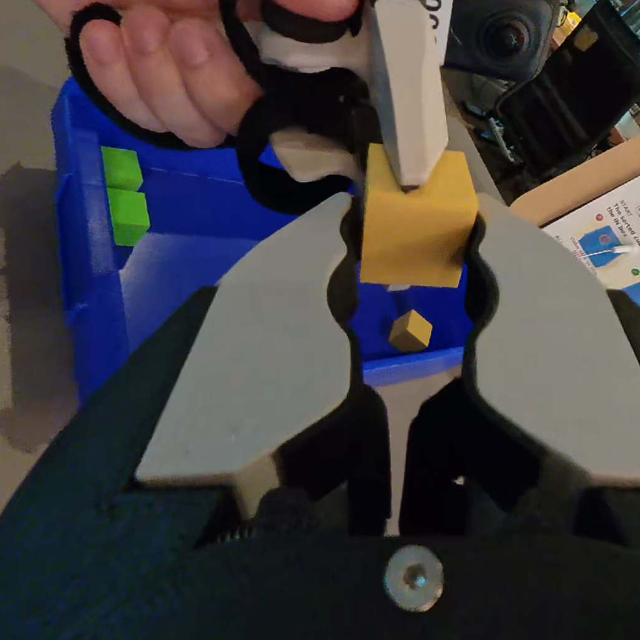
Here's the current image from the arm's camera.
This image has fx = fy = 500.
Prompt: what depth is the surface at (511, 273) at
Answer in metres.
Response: 0.092

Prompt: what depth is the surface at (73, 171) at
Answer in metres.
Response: 0.285

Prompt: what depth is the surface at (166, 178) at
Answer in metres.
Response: 0.381

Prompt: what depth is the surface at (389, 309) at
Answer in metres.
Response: 0.455

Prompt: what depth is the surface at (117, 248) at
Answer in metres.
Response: 0.335

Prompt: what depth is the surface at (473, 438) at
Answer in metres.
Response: 0.076

